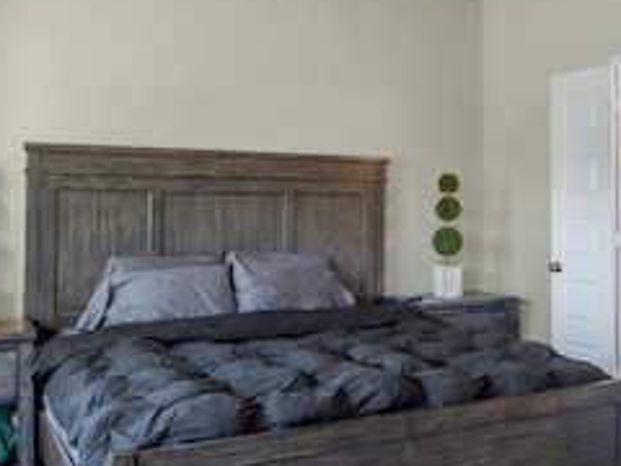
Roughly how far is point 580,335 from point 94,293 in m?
2.70

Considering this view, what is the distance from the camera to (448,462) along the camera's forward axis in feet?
8.98

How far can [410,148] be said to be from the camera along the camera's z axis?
17.4ft

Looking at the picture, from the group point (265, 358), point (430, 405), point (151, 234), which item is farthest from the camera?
point (151, 234)

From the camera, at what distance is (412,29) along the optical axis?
17.4 ft

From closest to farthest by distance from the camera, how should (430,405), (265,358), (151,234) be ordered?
(430,405) → (265,358) → (151,234)

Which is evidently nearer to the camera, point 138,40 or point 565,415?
point 565,415

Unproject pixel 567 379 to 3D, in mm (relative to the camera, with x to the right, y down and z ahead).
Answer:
(968, 545, 3034)

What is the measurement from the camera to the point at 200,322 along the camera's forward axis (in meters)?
3.94

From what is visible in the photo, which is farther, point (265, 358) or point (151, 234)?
point (151, 234)

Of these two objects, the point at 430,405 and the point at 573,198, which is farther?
the point at 573,198

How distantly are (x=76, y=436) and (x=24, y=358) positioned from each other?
107 cm

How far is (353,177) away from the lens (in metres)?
5.04

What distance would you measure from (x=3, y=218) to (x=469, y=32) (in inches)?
122

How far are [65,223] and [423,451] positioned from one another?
2428 mm

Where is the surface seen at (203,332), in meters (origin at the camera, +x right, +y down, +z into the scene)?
(-0.45, 0.44, 3.82)

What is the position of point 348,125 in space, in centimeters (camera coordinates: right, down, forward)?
(25, -66, 512)

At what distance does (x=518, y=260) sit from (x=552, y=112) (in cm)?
101

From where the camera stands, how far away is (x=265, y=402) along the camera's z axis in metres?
2.63

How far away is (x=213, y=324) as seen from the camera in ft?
12.8

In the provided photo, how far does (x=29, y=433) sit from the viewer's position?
383 cm

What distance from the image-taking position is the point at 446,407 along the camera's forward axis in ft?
9.07

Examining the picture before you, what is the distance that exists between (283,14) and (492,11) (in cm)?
150
